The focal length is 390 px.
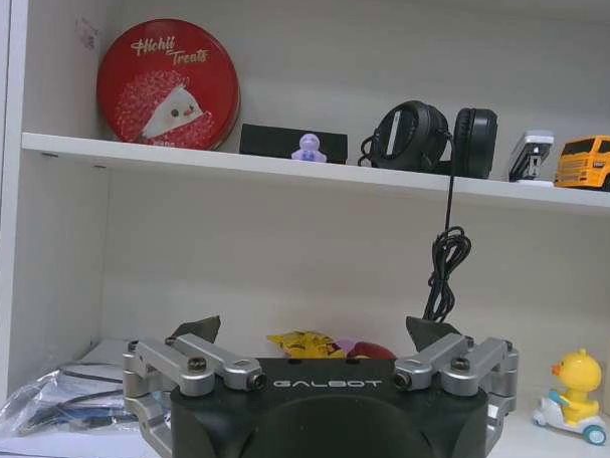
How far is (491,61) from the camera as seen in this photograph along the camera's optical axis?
2.300 ft

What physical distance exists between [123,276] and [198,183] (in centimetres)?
21.2

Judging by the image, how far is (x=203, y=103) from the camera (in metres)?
0.602

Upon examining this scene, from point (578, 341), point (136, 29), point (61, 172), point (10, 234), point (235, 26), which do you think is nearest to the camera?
point (10, 234)

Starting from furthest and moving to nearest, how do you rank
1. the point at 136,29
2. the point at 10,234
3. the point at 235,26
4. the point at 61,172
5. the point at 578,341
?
the point at 578,341
the point at 235,26
the point at 136,29
the point at 61,172
the point at 10,234

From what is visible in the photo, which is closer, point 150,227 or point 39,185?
point 39,185

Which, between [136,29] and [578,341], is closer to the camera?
[136,29]

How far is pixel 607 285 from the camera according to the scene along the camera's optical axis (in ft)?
2.419

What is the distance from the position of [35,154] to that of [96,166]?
152 mm

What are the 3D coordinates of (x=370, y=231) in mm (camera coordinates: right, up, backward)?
(115, -5, -699)

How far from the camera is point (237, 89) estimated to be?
24.10 inches

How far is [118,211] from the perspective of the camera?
2.207 ft

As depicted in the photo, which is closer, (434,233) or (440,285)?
(440,285)

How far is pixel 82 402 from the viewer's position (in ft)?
1.485

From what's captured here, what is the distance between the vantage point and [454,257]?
44.0cm

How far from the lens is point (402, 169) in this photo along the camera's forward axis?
0.494 meters

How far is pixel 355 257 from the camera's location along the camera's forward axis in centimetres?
70.1

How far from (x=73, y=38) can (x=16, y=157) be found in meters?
0.196

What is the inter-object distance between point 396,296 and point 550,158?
372 mm

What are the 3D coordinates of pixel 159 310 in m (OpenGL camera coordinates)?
(-0.258, -0.145, -0.686)

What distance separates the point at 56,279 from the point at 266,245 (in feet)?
1.057

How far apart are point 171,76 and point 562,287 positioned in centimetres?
77.3

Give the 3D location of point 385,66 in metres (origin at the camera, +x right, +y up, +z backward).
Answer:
(0.139, 0.282, -0.688)
